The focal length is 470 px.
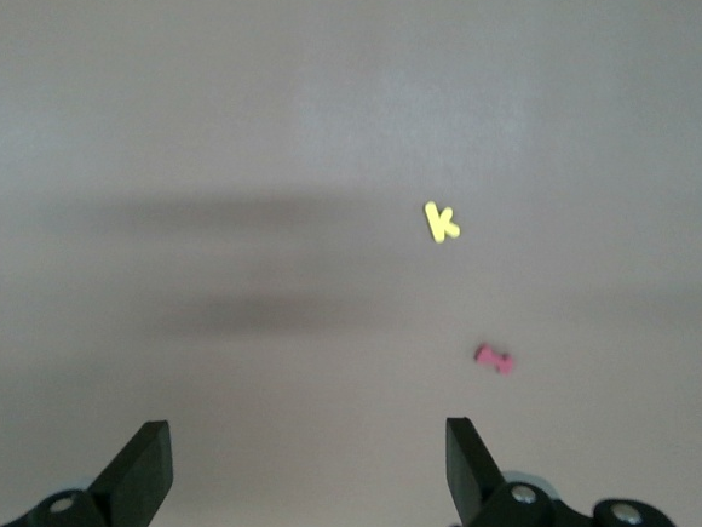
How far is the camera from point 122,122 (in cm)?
38.2

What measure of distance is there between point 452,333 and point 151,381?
27.7 cm

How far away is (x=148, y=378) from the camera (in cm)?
42.6

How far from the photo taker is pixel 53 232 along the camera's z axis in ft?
1.30

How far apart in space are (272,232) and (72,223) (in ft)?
0.57

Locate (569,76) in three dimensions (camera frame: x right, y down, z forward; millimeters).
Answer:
(179, -153, 384)

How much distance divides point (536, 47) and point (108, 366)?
0.46 meters

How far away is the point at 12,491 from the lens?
0.44 metres

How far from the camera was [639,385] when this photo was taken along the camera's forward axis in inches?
17.25

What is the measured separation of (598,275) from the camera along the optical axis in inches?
16.41

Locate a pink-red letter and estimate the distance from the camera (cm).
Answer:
[493,357], 42.2 cm

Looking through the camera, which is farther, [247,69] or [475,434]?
[247,69]

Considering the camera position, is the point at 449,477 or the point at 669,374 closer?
the point at 449,477

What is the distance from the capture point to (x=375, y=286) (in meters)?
0.41

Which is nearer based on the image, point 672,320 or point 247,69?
point 247,69

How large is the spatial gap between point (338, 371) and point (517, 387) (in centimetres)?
16.6

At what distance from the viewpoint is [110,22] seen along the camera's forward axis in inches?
14.41

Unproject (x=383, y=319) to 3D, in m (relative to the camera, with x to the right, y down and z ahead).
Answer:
(0.028, 0.049, 0.420)
